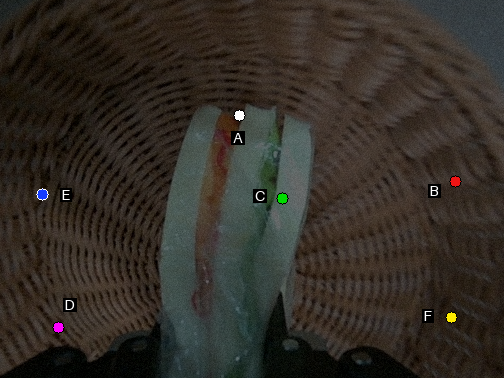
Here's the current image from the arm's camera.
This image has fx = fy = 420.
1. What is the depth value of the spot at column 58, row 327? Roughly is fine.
0.25 metres
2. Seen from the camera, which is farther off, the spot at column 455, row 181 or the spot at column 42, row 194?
the spot at column 42, row 194
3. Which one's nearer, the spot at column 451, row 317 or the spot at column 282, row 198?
the spot at column 282, row 198
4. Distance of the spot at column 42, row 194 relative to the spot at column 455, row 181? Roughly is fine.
0.21 metres
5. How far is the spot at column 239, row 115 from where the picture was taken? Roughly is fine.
0.20 metres
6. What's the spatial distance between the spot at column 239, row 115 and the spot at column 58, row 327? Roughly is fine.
0.17 metres
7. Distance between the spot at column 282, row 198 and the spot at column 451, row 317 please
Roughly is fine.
0.12 metres
